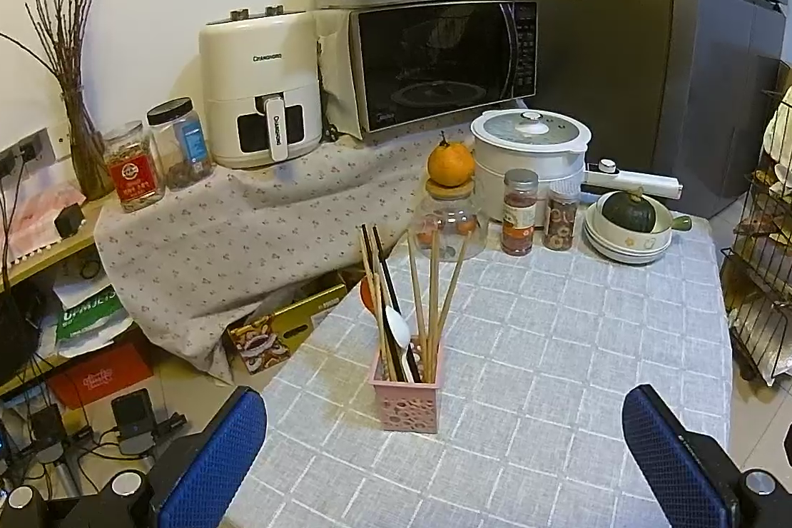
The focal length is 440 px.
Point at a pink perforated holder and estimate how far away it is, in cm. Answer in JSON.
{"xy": [409, 392], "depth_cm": 46.3}
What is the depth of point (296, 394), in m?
0.556
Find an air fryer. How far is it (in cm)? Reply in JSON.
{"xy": [262, 89], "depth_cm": 69.8}
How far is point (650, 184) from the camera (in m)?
0.798
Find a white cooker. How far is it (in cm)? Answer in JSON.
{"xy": [529, 146], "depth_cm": 74.1}
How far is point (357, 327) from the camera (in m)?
0.657
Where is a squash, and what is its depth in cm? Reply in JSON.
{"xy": [628, 213], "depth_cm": 72.4}
